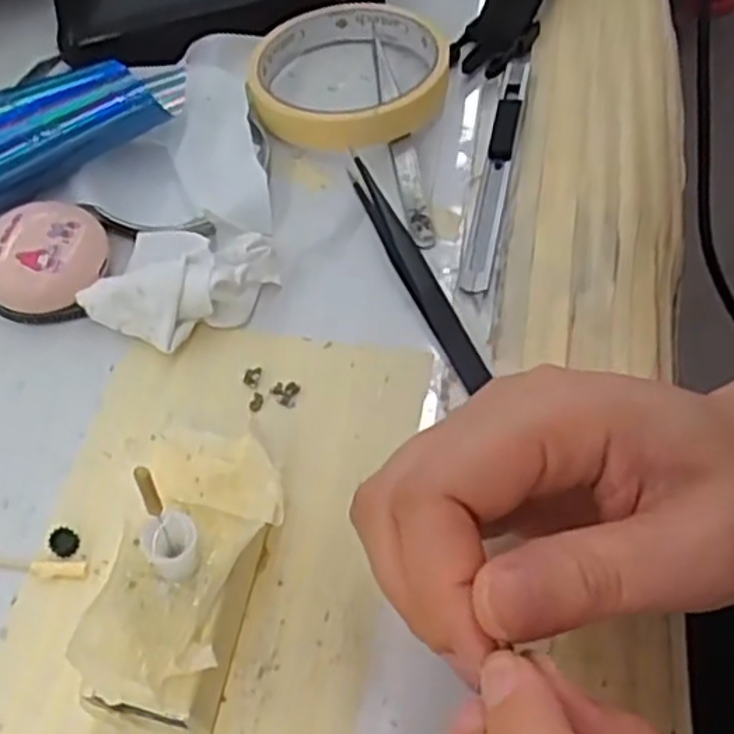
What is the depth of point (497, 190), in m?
0.336
